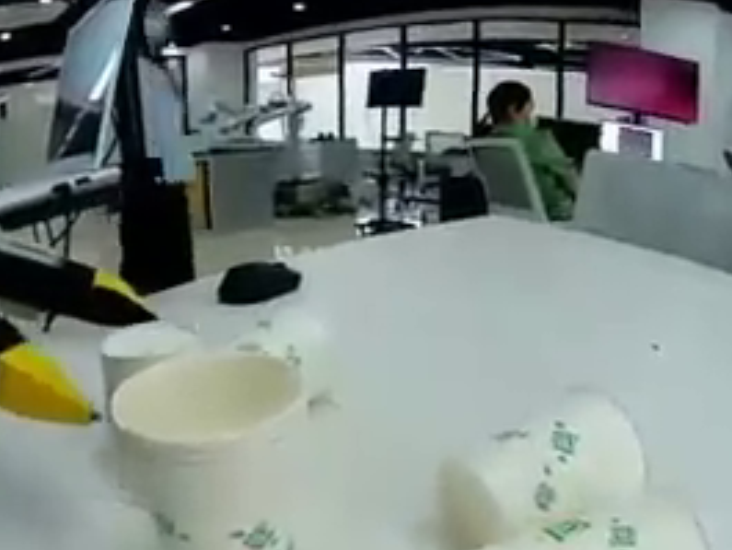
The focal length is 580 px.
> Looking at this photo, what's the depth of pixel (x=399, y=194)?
5.18 meters
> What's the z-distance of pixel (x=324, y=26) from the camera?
5.68 meters
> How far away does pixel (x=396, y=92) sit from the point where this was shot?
4.48 meters
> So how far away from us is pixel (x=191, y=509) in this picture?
0.19 meters
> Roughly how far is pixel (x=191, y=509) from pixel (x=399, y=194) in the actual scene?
5.08 meters
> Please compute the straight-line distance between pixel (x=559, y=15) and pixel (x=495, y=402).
5.88 meters
